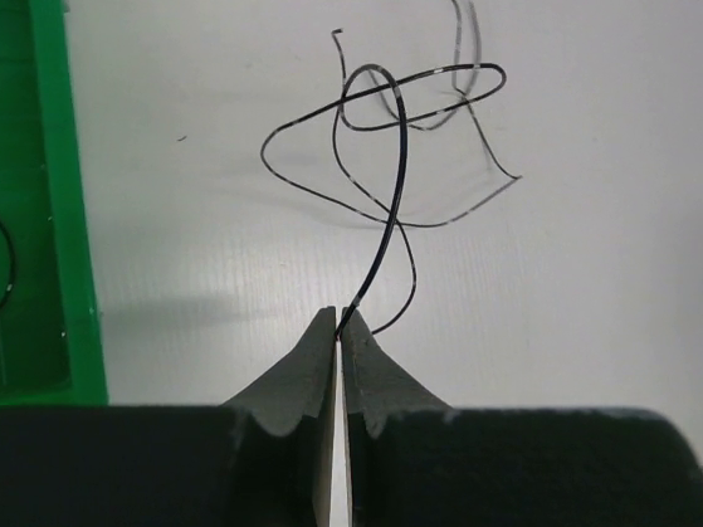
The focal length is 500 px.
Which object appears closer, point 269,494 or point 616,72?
point 269,494

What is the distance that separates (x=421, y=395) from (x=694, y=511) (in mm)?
53

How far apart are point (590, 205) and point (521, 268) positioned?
0.257 feet

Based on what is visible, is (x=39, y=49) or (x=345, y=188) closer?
(x=39, y=49)

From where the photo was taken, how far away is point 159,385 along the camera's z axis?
244 millimetres

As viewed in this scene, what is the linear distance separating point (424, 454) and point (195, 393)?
24.0 cm

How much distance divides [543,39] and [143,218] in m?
0.296

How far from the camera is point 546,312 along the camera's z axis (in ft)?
1.096

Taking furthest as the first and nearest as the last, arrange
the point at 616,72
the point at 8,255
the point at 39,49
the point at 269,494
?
the point at 616,72, the point at 8,255, the point at 39,49, the point at 269,494

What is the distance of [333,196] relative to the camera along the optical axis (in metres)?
0.284

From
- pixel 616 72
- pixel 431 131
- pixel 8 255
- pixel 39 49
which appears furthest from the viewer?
pixel 616 72

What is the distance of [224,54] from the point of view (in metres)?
0.266

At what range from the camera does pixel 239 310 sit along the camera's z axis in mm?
261

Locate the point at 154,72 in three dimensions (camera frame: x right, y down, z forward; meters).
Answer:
(-0.103, -0.099, 0.253)

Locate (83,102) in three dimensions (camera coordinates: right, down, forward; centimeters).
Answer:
(-13.3, -8.0, 24.0)

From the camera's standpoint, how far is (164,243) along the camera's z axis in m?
0.249

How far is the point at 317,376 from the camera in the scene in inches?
3.60

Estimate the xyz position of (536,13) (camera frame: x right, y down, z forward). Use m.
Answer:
(0.131, -0.178, 0.348)

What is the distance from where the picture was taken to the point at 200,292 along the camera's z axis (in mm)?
254

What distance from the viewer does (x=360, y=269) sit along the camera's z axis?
287mm

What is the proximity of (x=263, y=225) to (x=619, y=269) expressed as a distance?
0.262 meters

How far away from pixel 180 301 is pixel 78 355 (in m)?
0.073

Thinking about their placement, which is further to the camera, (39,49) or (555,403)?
(555,403)
